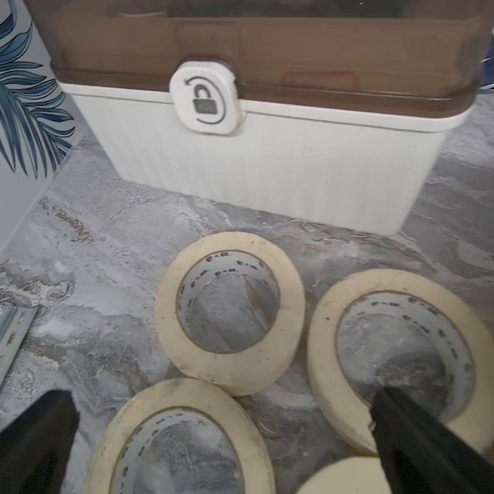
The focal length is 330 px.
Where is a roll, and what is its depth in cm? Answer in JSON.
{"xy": [245, 370], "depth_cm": 21.7}
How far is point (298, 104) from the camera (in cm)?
21.3
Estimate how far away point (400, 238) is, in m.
0.296
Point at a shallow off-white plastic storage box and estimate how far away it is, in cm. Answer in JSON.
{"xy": [270, 80], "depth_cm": 22.0}
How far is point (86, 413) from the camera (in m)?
0.252
